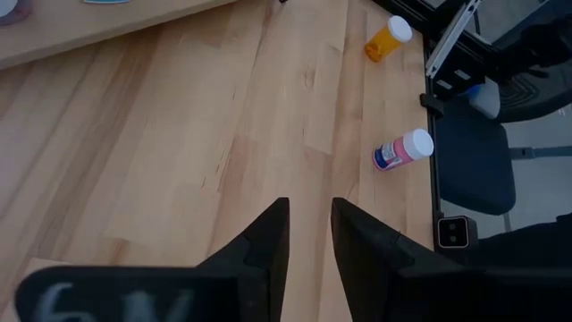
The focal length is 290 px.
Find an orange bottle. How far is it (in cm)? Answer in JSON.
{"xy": [396, 34], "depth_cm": 45.0}
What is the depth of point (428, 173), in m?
0.485
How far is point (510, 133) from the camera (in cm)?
124.6
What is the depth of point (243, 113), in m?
0.354
